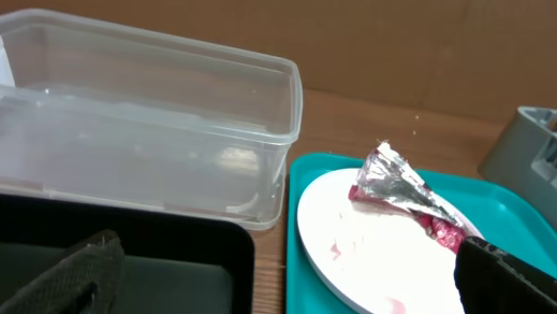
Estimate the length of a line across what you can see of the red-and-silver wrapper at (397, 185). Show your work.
Actual size ≈ 9.5 cm
Opposite edges: (362, 168), (454, 214)
Apparent size = √((454 - 362)² + (214 - 168)²) = 103 px
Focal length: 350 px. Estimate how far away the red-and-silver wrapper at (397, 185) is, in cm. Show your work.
Depth = focal length × actual size / apparent size = 350 × 9.5 / 103 = 32.3 cm
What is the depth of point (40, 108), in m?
0.27
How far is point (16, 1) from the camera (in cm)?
52.7
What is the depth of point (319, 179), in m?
0.36
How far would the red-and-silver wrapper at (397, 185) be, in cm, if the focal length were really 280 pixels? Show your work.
Depth = focal length × actual size / apparent size = 280 × 9.5 / 103 = 25.8 cm
